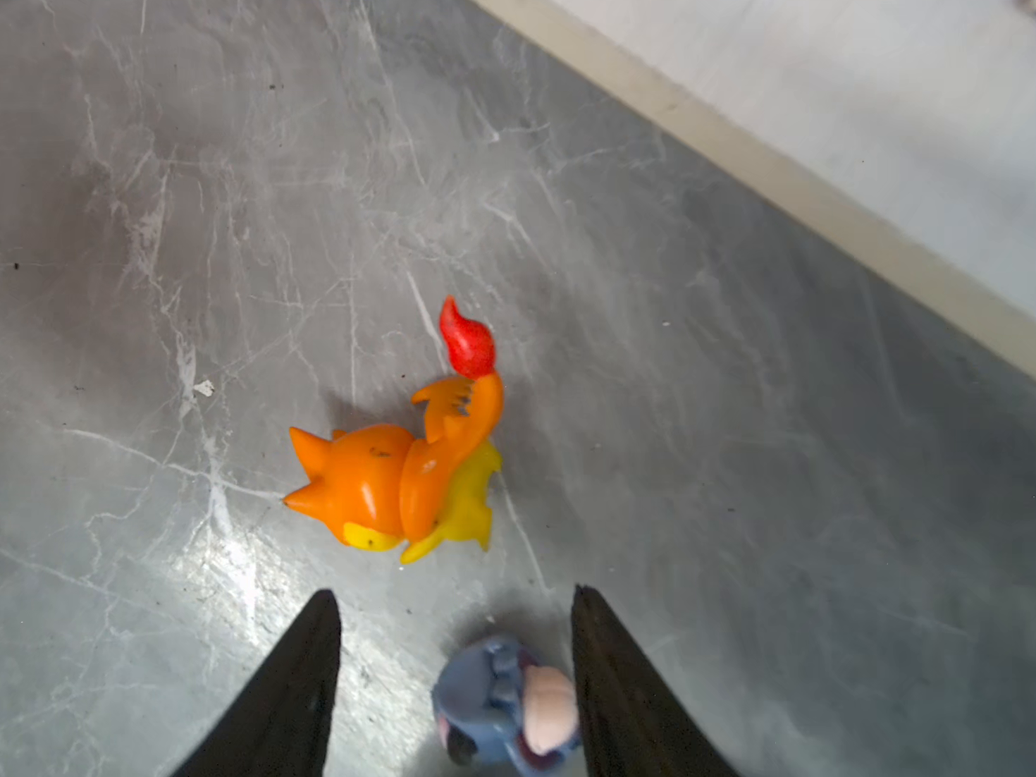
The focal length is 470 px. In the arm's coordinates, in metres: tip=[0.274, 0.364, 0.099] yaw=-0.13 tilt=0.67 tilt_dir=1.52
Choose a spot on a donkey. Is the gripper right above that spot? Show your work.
Donkey: at (497, 702)
Going straight down, the gripper lands at: (463, 535)
Gap right in the picture: about 0.011 m
Gap up in the picture: about -0.039 m
Picture right, in the arm's axes = (cos(yaw), sin(yaw)) = (cos(-0.13), sin(-0.13)) = (0.992, -0.130)
Picture up, in the arm's axes = (-sin(yaw), cos(yaw)) = (0.130, 0.992)
Move = gap right * picture right + gap up * picture up = 0.011 * (0.992, -0.130) + (-0.039) * (0.130, 0.992) = (0.006, -0.040) m
Target = tip + move = (0.274, 0.364) + (0.006, -0.040) = (0.280, 0.324) m
Length of the move = sqrt(0.006^2 + (-0.040)^2) = 0.040 m
Lined up (within 0.02 m)? 0.040 >= 0.02, so no
